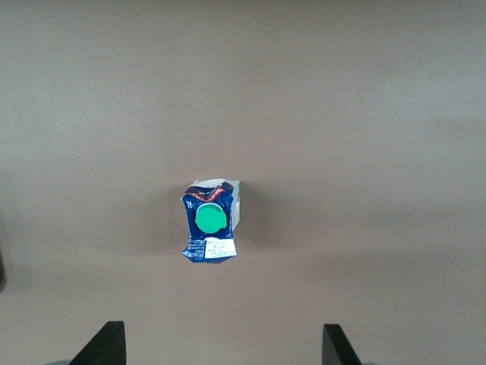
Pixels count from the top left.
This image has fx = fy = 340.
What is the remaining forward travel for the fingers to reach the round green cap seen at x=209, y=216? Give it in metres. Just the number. 0.212
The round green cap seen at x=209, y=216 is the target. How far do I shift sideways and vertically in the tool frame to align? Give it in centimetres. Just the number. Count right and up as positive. (-3.1, 2.8)
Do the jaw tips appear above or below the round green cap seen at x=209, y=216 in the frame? below
